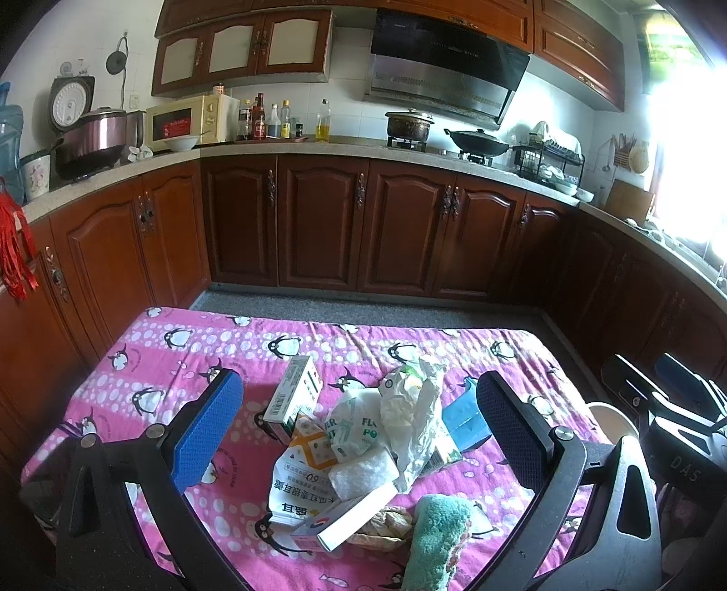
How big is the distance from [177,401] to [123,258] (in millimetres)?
694

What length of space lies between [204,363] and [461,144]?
1.534 m

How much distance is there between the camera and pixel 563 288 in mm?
1339

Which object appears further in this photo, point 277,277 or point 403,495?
point 277,277

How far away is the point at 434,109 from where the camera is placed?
1.413 meters

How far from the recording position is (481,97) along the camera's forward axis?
129.0 cm

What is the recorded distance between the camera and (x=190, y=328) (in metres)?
0.425

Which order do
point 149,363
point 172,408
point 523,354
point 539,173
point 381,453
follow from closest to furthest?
point 381,453 → point 172,408 → point 149,363 → point 523,354 → point 539,173

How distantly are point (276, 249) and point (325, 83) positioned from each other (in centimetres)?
107.7

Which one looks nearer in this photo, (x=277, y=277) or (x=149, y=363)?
(x=149, y=363)

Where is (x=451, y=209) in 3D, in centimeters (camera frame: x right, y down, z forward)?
(42.7, -41.4, 122.8)

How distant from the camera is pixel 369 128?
147.4 centimetres

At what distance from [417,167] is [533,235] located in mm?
750

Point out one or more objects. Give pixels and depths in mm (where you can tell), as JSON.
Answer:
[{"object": "white-green carton", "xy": [293, 393], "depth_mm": 290}, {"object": "printed paper bag", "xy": [300, 482], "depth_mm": 227}, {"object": "pink penguin tablecloth", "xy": [150, 373], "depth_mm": 325}, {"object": "blue pouch", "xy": [464, 418], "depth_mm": 296}, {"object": "teal cloth", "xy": [436, 537]}, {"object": "flat white box", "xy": [350, 523], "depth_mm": 169}]

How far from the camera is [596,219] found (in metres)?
1.044

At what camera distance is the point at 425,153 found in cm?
108.5

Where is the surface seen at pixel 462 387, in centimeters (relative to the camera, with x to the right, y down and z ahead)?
(15.3, 13.5, 38.9)

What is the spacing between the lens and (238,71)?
103.8 centimetres
